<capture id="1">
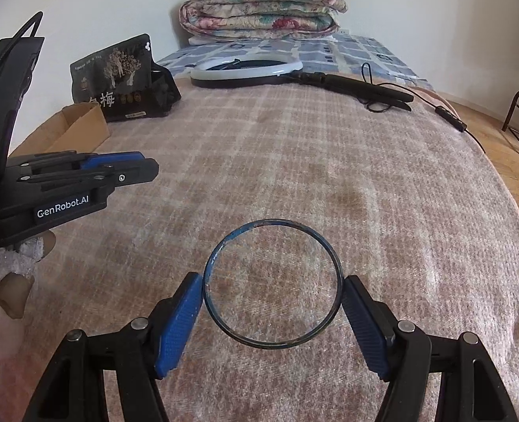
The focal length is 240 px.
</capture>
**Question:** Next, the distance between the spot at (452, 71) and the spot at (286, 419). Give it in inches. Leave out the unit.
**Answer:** 76

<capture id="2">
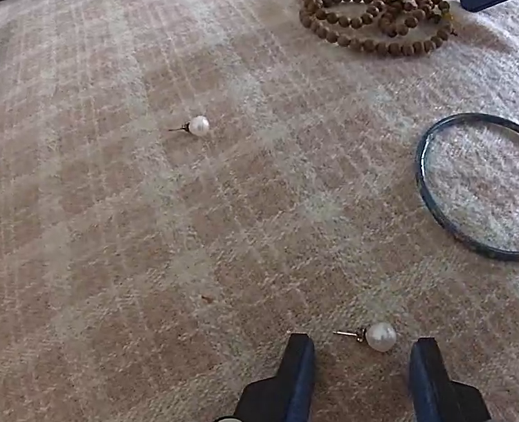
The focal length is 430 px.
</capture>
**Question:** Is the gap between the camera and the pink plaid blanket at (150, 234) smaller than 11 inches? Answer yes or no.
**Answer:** yes

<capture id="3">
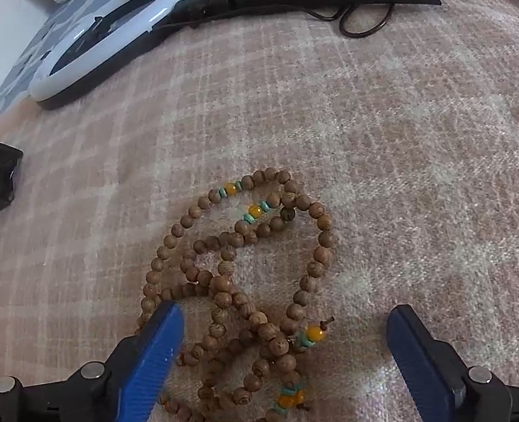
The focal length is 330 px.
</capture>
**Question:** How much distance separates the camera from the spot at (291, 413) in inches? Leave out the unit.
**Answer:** 4

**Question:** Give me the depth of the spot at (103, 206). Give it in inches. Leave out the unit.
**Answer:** 8

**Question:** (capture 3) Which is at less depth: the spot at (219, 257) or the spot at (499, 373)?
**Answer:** spot at (499, 373)

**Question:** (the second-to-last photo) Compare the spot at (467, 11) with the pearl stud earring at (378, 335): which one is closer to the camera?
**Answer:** pearl stud earring at (378, 335)

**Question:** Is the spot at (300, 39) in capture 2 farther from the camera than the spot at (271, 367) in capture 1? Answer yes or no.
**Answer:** yes

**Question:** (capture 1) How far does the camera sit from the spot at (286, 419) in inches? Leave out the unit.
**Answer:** 4

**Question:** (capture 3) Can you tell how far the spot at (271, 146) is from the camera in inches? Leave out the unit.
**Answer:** 7

